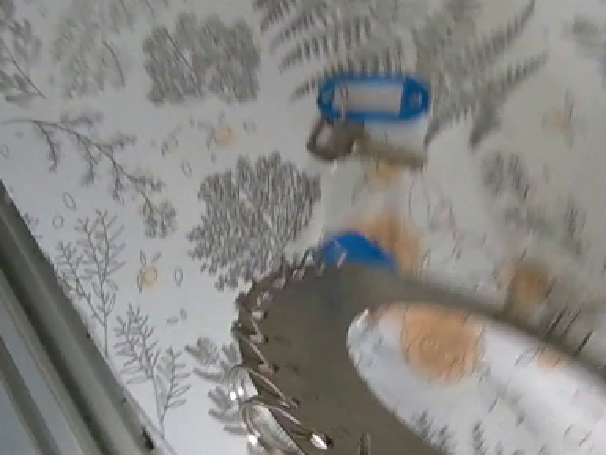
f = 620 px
Give me the range from the camera to the blue tag @ (x=351, y=98).
[A] 26.4 cm
[B] 48.4 cm
=> A
What's the end-to-end length of the blue tag @ (x=351, y=98)?
[A] 9.5 cm
[B] 4.9 cm
[C] 18.3 cm
=> B
